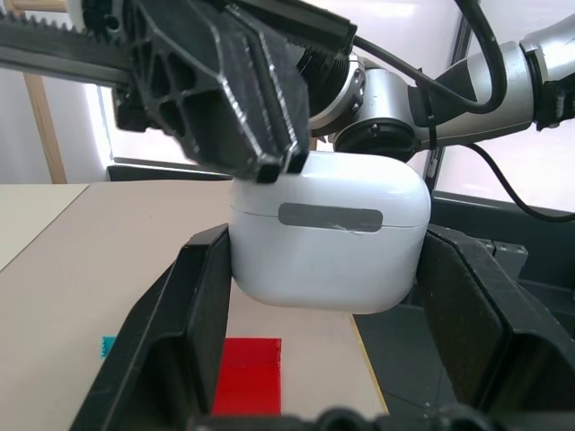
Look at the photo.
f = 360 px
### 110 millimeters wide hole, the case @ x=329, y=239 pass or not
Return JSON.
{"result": true}

